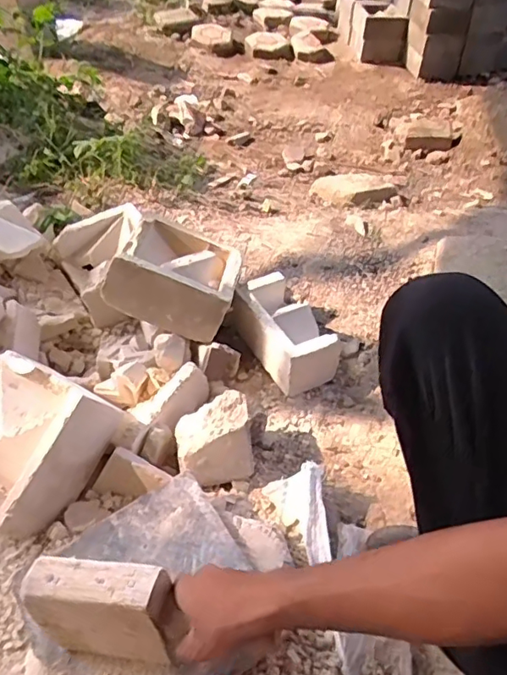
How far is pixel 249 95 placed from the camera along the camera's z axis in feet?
7.487

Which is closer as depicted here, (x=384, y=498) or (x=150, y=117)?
(x=384, y=498)

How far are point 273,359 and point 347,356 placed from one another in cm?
14.2

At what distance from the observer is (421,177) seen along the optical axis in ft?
5.956

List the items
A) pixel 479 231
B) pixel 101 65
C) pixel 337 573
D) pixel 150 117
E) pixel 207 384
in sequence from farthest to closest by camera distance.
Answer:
pixel 101 65 → pixel 150 117 → pixel 479 231 → pixel 207 384 → pixel 337 573

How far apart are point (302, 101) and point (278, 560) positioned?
2.047 meters

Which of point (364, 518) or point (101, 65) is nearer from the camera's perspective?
point (364, 518)

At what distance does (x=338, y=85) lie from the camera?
2.388 m

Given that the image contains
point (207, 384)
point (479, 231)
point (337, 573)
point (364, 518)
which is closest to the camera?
point (337, 573)

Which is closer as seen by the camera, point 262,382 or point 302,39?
point 262,382

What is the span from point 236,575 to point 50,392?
42.2 cm

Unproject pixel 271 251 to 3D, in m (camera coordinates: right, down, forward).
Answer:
(0.038, -0.184, 1.163)

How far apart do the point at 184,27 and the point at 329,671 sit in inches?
103.79

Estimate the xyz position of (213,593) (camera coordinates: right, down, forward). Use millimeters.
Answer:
(-36, 235, 507)

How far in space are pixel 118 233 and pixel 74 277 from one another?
12.6 centimetres

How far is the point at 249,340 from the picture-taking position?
100.2 cm

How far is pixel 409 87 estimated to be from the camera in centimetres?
245.8

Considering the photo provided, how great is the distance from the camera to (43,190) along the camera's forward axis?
1346mm

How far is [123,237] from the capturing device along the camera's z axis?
112.1 cm

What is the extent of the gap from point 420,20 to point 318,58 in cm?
46.1

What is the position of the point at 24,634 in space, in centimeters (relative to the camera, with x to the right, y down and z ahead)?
(-25.7, 33.6, 63.6)

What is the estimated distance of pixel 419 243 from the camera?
1.210 m

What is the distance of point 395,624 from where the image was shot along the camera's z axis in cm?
40.2
